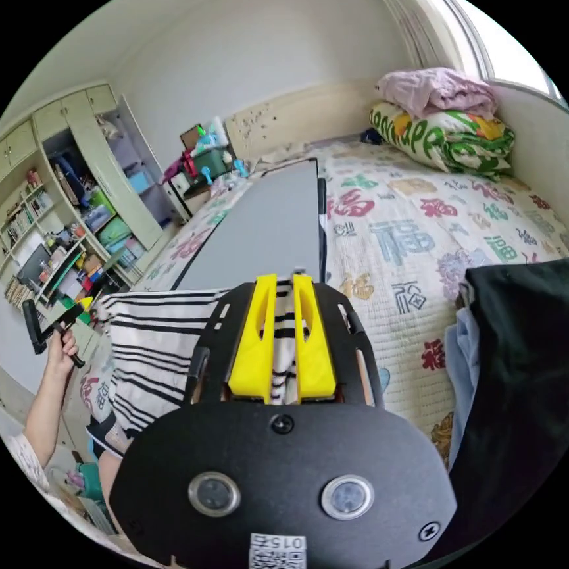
Can you tell how far the spot at <371, 192> is from the camera?
Around 942 millimetres.
How distant is the spot at <199, 256> from the spot at <371, 192>?
Around 1066 millimetres.
Identify whichever of the spot at <245, 137> and the spot at <399, 403> lies farther from the camera.
The spot at <245, 137>.
Answer this for the image: the spot at <175, 277> closer to the camera than the spot at <222, 168>? Reply YES or NO.
YES.
Find the real distance, not the image one, between the spot at <175, 277> and the spot at <245, 137>.
Around 2992 millimetres.
